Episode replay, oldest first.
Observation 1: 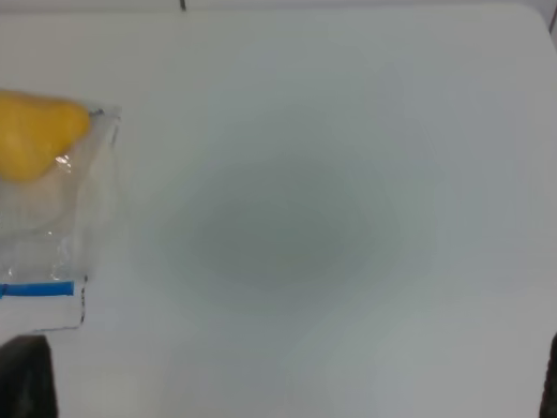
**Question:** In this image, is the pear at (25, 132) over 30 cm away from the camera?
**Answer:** Yep

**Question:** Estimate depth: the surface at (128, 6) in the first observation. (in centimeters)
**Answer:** I'd say 67.5 cm.

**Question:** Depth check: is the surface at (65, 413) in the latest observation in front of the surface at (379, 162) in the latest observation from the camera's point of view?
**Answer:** Yep

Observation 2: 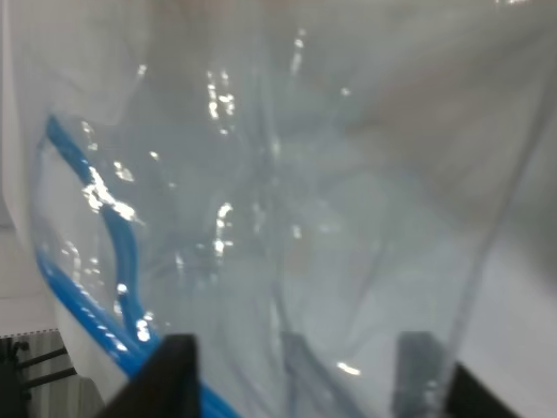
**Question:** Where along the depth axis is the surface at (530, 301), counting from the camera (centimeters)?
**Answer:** Somewhere near 14.8 cm.

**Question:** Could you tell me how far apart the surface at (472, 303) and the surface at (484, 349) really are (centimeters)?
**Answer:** Approximately 1.3 cm.

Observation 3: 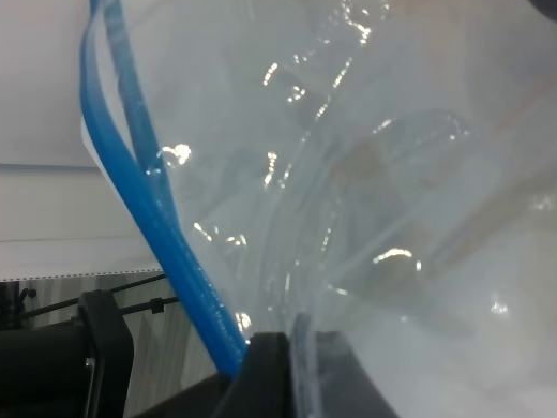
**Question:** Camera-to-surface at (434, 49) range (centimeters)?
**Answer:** Estimated at 29.7 cm.

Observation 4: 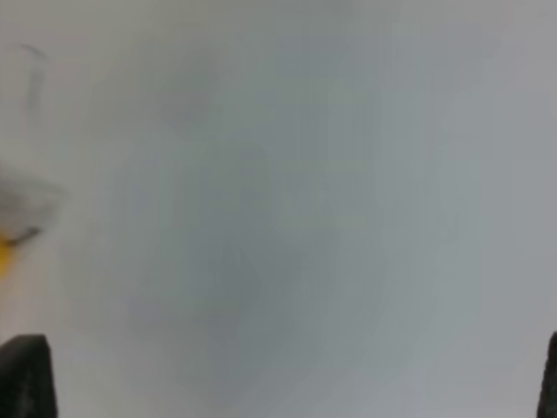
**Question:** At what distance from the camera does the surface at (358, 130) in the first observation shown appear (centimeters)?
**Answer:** I'd say 55.6 cm.

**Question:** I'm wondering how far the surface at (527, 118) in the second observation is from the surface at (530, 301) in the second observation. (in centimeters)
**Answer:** Somewhere around 4.3 cm.

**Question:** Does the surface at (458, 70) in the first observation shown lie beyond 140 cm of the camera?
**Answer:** Nope

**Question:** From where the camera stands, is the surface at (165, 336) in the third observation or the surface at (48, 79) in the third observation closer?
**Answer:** The surface at (48, 79) in the third observation, it seems.

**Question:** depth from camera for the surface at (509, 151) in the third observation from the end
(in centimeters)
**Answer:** The surface at (509, 151) in the third observation from the end sits about 16.0 cm away.

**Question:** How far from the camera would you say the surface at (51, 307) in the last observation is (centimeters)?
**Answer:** I'd say 39.1 cm.

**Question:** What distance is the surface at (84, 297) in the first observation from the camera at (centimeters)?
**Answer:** Approximately 47.4 cm.

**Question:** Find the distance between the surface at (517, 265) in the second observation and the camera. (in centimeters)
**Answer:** Approximately 15.2 cm.

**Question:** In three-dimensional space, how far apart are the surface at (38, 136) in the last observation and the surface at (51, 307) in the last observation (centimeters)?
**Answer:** I'd say 10.8 cm.

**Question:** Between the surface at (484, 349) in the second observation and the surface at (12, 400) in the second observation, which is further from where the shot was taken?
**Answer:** Farther: the surface at (484, 349) in the second observation

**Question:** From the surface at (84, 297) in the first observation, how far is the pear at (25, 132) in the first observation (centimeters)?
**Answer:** I'd say 13.2 cm.

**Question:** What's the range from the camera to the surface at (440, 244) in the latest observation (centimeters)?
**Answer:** Estimated at 40.4 cm.

